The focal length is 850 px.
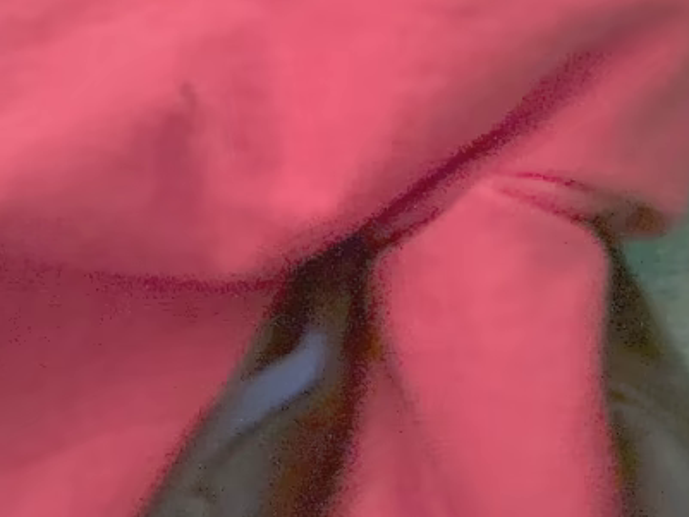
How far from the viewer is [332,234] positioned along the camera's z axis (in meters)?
0.091

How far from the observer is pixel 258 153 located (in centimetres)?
9.4

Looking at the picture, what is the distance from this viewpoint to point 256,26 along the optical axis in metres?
0.098

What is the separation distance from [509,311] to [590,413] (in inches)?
0.49

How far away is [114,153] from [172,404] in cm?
2.8

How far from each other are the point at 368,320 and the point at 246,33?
0.118ft

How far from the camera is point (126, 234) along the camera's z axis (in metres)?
0.093

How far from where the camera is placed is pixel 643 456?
7.3cm

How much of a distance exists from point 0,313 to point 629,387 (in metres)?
0.066

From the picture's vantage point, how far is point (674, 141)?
3.52 inches

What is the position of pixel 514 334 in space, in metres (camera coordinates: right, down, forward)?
(0.017, 0.007, 0.082)

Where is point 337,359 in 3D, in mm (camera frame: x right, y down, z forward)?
(-1, 10, 89)

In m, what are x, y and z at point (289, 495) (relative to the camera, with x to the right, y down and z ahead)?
(-0.005, 0.021, 0.079)

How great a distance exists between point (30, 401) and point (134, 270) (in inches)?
0.70

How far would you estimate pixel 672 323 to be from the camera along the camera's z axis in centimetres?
9.2

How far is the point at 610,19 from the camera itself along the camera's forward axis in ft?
0.278

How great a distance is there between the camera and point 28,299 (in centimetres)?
9.7

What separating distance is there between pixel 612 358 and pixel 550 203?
17 millimetres
